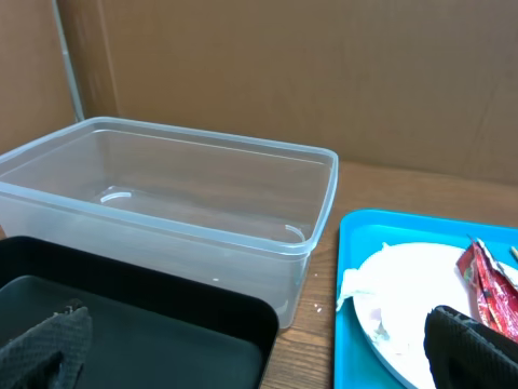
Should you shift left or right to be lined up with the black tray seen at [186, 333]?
left
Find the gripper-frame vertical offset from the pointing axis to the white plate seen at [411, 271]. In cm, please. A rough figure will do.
down: 15 centimetres
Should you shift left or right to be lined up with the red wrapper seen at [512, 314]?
right
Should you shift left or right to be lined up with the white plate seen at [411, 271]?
right
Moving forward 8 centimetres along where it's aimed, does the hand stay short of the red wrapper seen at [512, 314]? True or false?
true
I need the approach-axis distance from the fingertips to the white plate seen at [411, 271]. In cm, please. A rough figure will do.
21 centimetres
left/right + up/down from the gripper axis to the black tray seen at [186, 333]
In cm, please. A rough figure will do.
left: 6 centimetres, then down: 15 centimetres
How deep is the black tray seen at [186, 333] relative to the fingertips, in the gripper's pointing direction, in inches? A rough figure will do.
5 inches
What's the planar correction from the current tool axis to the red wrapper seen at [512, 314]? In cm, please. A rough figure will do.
right: 21 centimetres, then down: 14 centimetres
